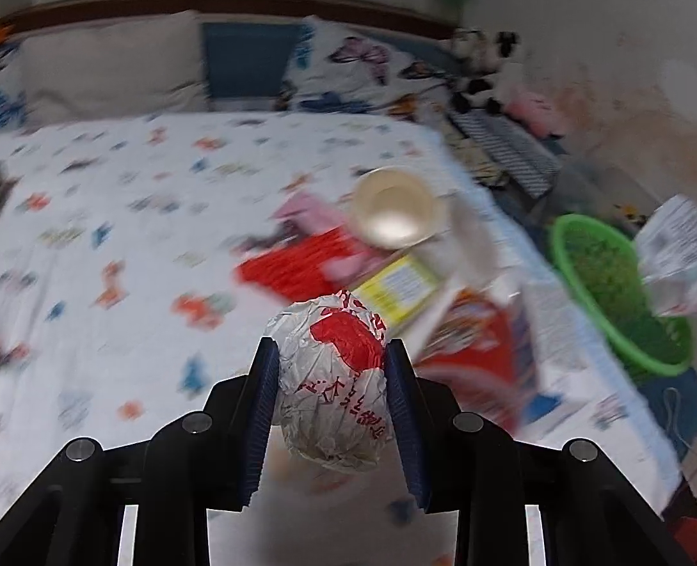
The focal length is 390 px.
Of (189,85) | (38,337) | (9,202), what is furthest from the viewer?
(189,85)

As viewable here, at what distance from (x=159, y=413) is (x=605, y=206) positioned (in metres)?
0.94

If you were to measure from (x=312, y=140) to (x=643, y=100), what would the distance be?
1.03 meters

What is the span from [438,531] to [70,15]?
1743 millimetres

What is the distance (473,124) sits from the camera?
127.9cm

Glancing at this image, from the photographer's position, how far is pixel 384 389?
0.370ft

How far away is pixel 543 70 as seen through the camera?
1.16 m

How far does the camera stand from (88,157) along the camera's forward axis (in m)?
0.41

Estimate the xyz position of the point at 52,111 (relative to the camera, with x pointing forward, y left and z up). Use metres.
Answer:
(0.809, 0.845, 0.474)

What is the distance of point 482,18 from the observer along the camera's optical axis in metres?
1.37

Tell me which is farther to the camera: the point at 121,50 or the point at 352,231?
the point at 121,50

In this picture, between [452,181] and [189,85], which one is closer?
[452,181]

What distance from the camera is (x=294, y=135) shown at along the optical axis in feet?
1.74

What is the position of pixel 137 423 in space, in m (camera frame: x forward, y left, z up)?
(0.212, 0.131, -0.091)

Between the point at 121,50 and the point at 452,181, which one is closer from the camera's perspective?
the point at 452,181

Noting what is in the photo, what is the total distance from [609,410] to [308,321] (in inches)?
12.30

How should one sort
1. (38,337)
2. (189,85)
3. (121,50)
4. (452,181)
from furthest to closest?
(189,85) > (121,50) > (452,181) > (38,337)

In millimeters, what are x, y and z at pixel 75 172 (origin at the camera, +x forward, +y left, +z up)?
(378, 328, 128)

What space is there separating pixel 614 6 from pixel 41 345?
1523mm

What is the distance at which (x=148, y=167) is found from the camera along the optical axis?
0.41 metres

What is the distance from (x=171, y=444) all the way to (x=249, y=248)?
0.944 ft

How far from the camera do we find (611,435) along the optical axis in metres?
0.26

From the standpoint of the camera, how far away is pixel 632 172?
3.044ft
